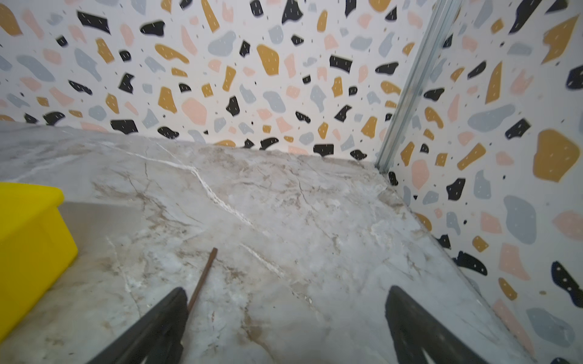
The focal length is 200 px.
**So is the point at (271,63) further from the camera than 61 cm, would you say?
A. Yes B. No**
B. No

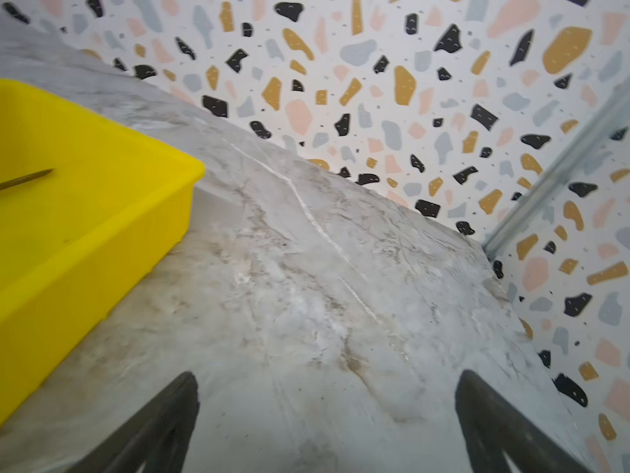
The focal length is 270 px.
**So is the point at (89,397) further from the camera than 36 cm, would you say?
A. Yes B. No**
B. No

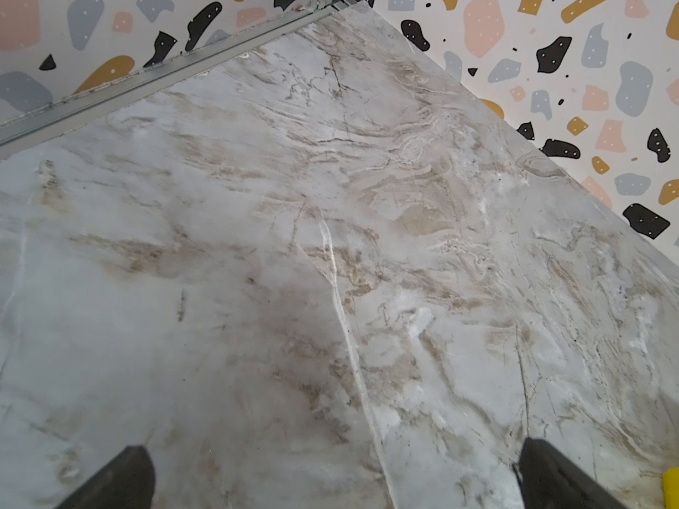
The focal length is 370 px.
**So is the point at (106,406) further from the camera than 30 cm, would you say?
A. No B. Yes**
A. No

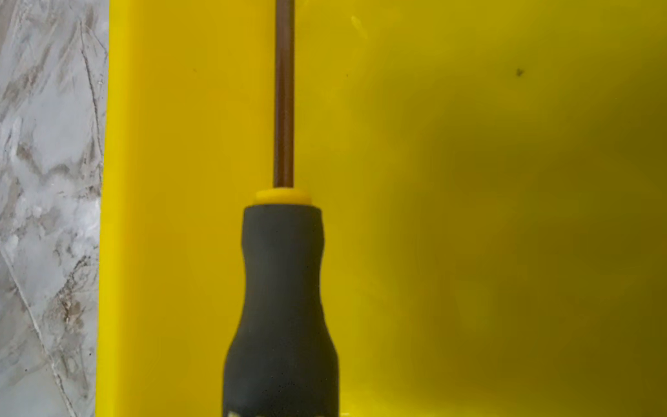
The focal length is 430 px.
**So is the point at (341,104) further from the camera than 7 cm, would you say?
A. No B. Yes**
B. Yes

